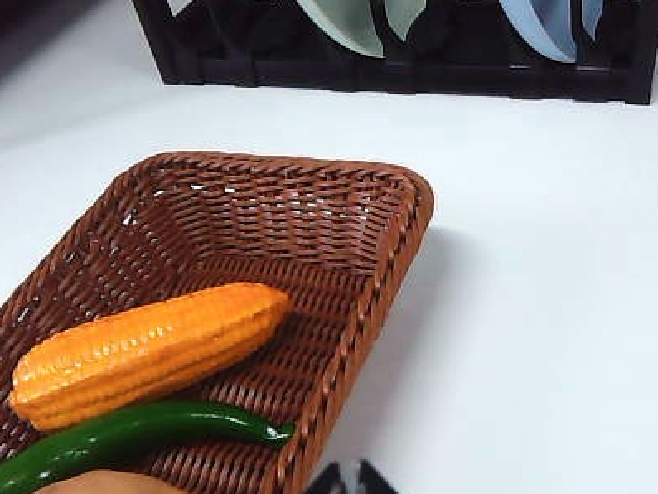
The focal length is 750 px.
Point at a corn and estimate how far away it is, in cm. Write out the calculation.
Position in the image: (116, 360)
Edge pixels: (10, 395), (289, 305)
Span in the image = √((289 − 10)² + (395 − 305)²) = 293 px
Actual span ≈ 13.7 cm
Distance from the camera = focal length × actual span ÷ span in the image = 750 × 13.7 ÷ 293 = 35.1 cm
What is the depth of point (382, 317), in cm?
34.6
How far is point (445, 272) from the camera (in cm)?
44.5
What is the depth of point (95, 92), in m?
0.696
